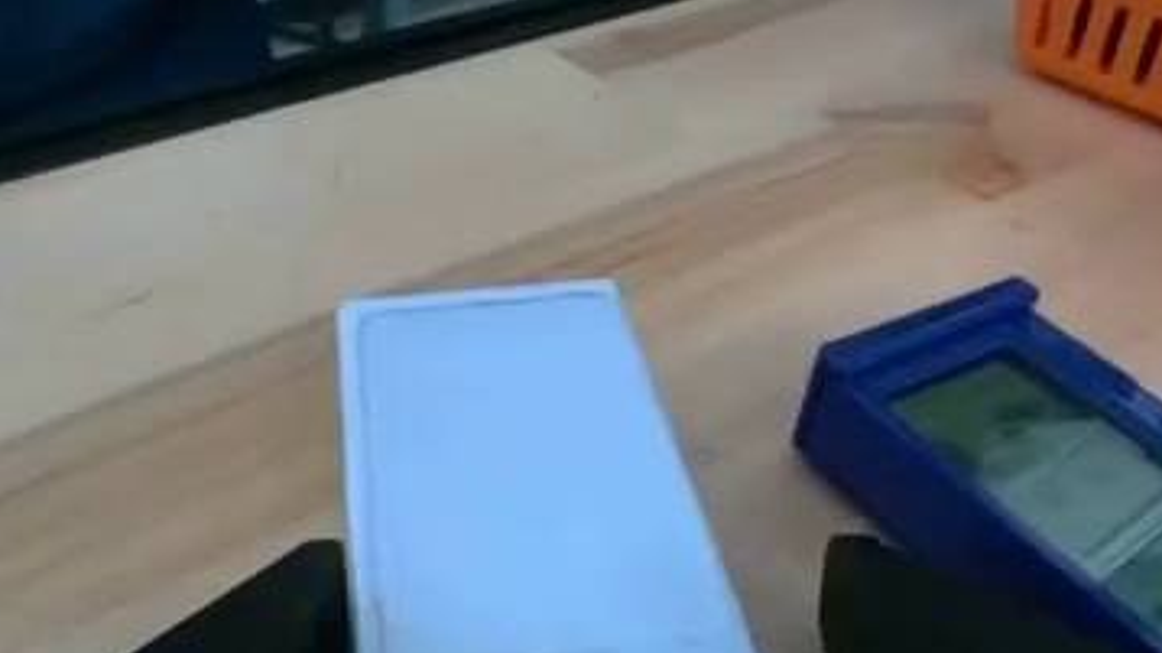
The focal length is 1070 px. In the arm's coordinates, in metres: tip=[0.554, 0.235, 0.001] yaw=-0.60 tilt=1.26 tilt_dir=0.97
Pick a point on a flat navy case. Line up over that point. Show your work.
Flat navy case: pixel (1150, 505)
Spot straight below the gripper: (612, 601)
Error right in the image ≈ 0.054 m
Error up in the image ≈ 0.006 m
Image right, in the arm's axes = (cos(yaw), sin(yaw)) = (cos(-0.60), sin(-0.60)) = (0.825, -0.565)
Image up, in the arm's axes = (-sin(yaw), cos(yaw)) = (0.565, 0.825)
Move = error right × image right + error up × image up = 0.054 × (0.825, -0.565) + 0.006 × (0.565, 0.825) = (0.048, -0.026) m
Goal = tip + move = (0.554, 0.235) + (0.048, -0.026) = (0.602, 0.209) m
Distance to move = √(0.048² + (-0.026)²) = 0.055 m
Lined up before the move (within 0.02 m)? 0.055 ≥ 0.02, so no
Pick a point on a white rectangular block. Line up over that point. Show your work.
White rectangular block: pixel (533, 557)
Spot straight below the gripper: (612, 601)
Error right in the image ≈ -0.008 m
Error up in the image ≈ -0.006 m (as if seen from straight overhead; perspective puts the point's pixel above the landing spot)
Image right, in the arm's axes = (cos(yaw), sin(yaw)) = (cos(-0.60), sin(-0.60)) = (0.825, -0.565)
Image up, in the arm's axes = (-sin(yaw), cos(yaw)) = (0.565, 0.825)
Move = error right × image right + error up × image up = -0.008 × (0.825, -0.565) + (-0.006) × (0.565, 0.825) = (-0.010, 0.000) m
Goal = tip + move = (0.554, 0.235) + (-0.010, 0.000) = (0.544, 0.235) m
Distance to move = √((-0.010)² + 0.000²) = 0.010 m
Lined up before the move (within 0.02 m)? 0.010 < 0.02, so yes
